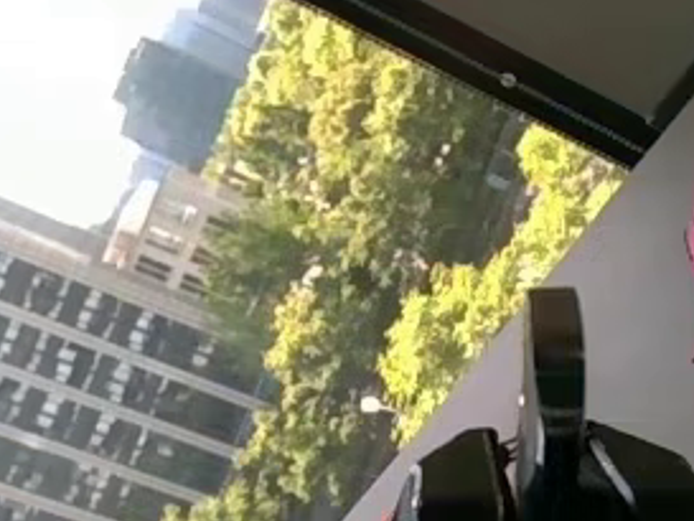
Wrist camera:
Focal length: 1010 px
* **closest between pixel (x=631, y=184) and pixel (x=682, y=481):** pixel (x=682, y=481)
* **foreground pick, pixel (x=316, y=1) vs pixel (x=532, y=385):** pixel (x=532, y=385)
* **pixel (x=657, y=108) depth (from camera) (cm):** 72.0
